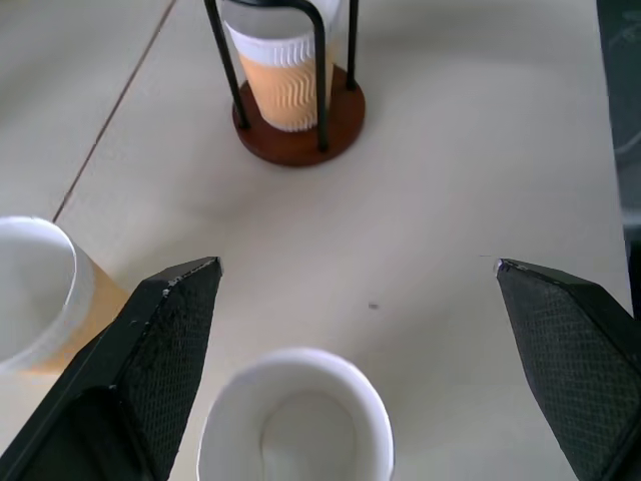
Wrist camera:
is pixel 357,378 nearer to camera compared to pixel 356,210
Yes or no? Yes.
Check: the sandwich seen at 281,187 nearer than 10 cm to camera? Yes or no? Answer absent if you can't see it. absent
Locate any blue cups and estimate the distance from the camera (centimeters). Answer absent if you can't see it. absent
